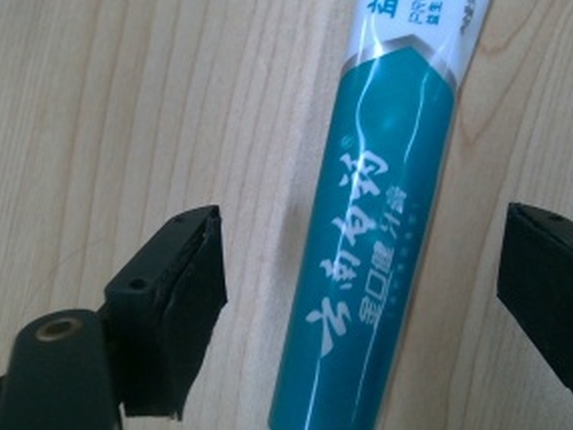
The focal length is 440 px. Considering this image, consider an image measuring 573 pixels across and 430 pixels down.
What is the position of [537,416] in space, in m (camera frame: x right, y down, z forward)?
(0.075, 0.061, 0.126)

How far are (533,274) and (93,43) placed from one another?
0.506 feet

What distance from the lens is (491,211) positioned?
0.127m

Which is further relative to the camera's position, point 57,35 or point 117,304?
point 57,35

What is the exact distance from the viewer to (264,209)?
143 mm

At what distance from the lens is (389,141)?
112mm

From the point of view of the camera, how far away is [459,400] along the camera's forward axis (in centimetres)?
13.1

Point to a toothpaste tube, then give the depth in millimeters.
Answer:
(364,260), 112 millimeters

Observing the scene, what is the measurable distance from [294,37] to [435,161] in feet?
0.203

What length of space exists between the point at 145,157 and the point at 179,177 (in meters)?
0.014

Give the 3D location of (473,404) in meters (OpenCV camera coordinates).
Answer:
(0.057, 0.058, 0.130)

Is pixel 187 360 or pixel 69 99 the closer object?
pixel 187 360

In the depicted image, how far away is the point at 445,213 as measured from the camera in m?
0.130

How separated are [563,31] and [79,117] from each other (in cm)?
15.9

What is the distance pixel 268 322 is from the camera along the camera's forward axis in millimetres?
144

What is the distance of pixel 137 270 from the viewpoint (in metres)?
0.073

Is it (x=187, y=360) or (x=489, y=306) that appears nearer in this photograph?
(x=187, y=360)

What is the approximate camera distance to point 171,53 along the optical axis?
0.149 m
